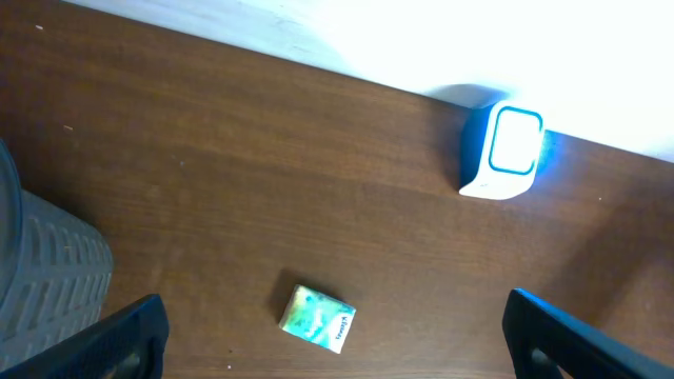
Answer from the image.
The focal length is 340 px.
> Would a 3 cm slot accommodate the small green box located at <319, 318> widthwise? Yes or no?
No
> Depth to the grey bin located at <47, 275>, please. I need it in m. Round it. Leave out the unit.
0.21
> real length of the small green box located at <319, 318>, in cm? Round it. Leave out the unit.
8
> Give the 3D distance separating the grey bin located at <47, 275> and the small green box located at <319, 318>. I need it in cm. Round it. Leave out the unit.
26
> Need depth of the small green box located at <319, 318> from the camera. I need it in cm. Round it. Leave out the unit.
39
